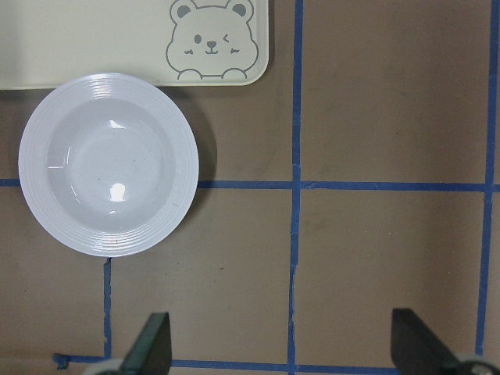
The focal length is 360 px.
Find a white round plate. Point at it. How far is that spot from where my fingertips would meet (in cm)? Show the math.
Where the fingertips would meet: pixel (279, 320), depth ≈ 16.0 cm
White round plate: pixel (108, 152), depth ≈ 46.2 cm
Forward = object depth - fingertip depth = 46.2 - 16.0 = 30.2 cm
Right of the fingertips ≈ -19.8 cm
Down from the fingertips ≈ -10.1 cm
Distance = √(forward² + right² + down²) = √(30.2² + (-19.8)² + (-10.1)²) = 37.5 cm
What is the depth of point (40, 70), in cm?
46.3
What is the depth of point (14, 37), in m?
0.462
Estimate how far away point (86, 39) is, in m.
0.459
